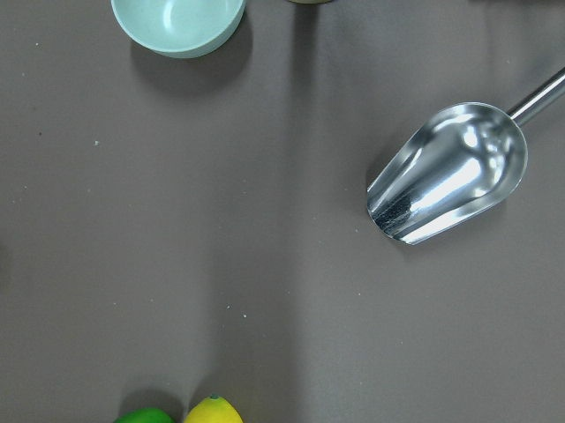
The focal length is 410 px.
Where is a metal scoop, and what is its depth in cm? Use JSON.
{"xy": [462, 163], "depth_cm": 37.8}
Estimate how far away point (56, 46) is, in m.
0.46
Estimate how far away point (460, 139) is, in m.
0.38
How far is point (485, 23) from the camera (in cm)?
40.6
